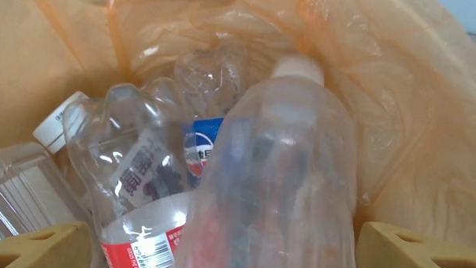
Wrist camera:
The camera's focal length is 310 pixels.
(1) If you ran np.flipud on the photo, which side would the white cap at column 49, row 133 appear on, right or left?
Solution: Left.
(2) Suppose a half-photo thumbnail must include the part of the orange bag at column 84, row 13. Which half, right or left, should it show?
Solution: Left.
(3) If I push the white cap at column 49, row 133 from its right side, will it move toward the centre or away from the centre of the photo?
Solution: Away from the centre.
